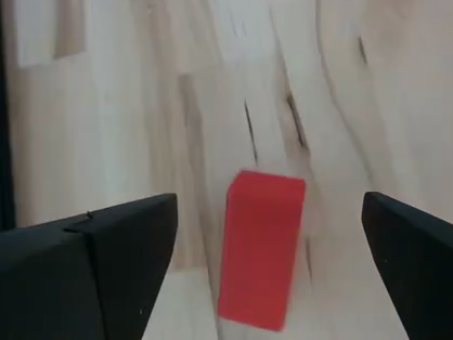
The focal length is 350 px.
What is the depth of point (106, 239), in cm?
6.7
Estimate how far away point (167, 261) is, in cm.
9.6
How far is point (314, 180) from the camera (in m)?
0.151
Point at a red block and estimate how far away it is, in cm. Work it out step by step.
Pixel: (261, 248)
Opposite edges: (222, 245), (295, 254)
Size in pixels = √((295 − 222)² + (254 − 245)²) = 74 px
Real size ≈ 2.9 cm
Distance = focal length × real size ÷ size in pixels = 350 × 2.9 ÷ 74 = 13.7 cm
